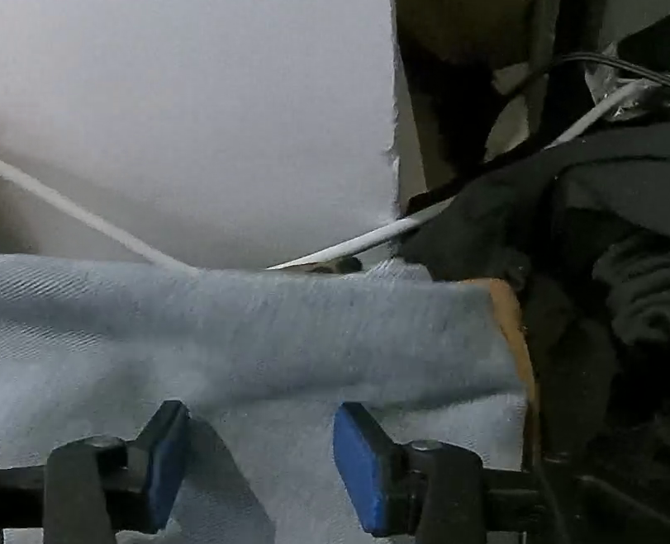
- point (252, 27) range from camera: 8.1 in
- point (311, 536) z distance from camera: 5.3 in
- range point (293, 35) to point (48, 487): 7.0 in
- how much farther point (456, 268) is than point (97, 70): 1.4 in
